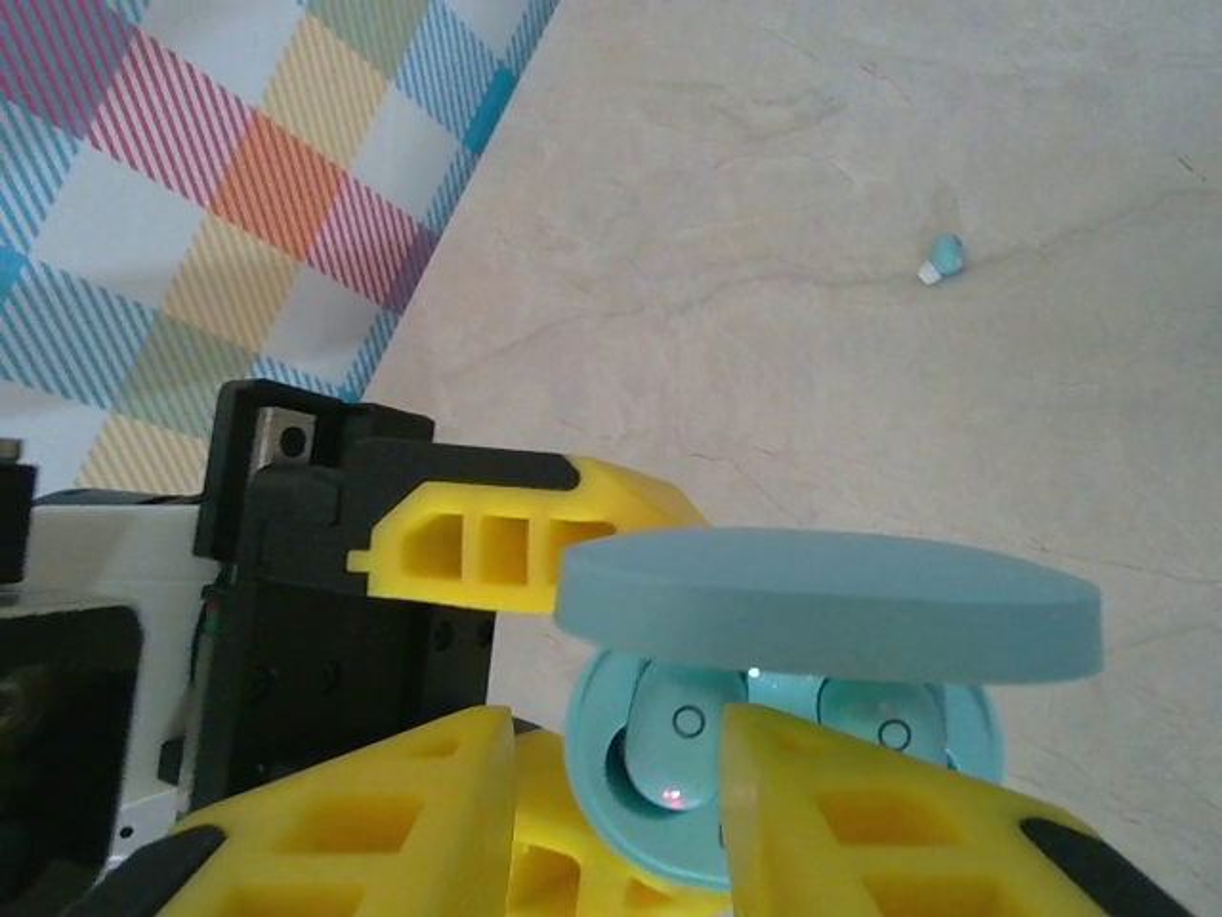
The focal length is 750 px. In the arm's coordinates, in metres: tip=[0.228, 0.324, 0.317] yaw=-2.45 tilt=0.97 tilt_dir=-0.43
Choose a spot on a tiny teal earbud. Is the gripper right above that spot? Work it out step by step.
Tiny teal earbud: at (902, 717)
Going straight down, the gripper lands at: (640, 744)
Offset right in the picture: about 0.030 m
Offset up in the picture: about 0.002 m
Picture right, in the arm's axes = (cos(yaw), sin(yaw)) = (cos(-2.45), sin(-2.45)) = (-0.770, -0.638)
Picture up, in the arm's axes = (-sin(yaw), cos(yaw)) = (0.638, -0.770)
Move = offset right * picture right + offset up * picture up = 0.030 * (-0.770, -0.638) + 0.002 * (0.638, -0.770) = (-0.022, -0.021) m
Goal = tip + move = (0.228, 0.324) + (-0.022, -0.021) = (0.206, 0.303) m
Distance to move = sqrt((-0.022)^2 + (-0.021)^2) = 0.030 m
Lined up (within 0.02 m)? 0.030 >= 0.02, so no
